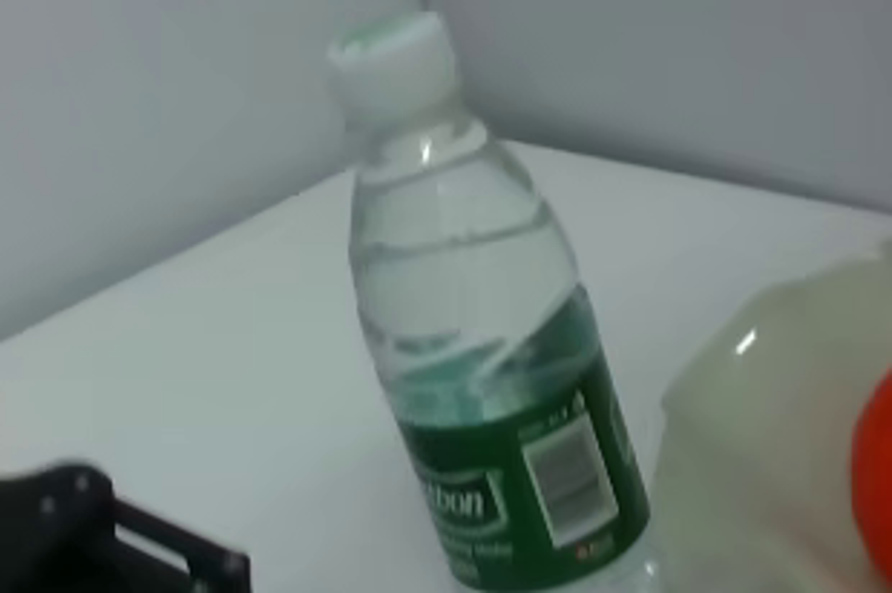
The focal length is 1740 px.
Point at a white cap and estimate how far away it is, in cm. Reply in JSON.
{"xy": [392, 73], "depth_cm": 42.8}
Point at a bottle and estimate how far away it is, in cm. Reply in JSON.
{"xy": [476, 318], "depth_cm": 44.2}
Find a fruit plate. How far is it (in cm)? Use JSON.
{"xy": [752, 485], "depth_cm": 47.1}
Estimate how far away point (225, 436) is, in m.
0.699
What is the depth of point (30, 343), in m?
0.877
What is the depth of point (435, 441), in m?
0.460
